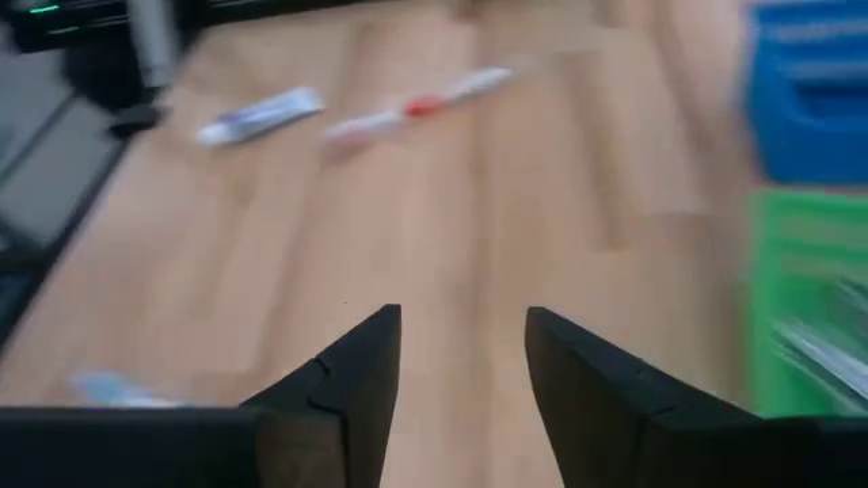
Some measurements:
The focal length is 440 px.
Distance and direction, both horizontal and vertical, from the gripper's aim to the pink toothbrush? Left 1.7 centimeters; up 4.1 centimeters
gripper pushed 55 centimeters where it points... still short of the white tube? No
In the eye-in-hand camera, how far vertically is the white tube from the gripper's approach line? Up 2.8 centimeters
side-to-side offset of the white tube from fingertips Left 15.8 centimeters
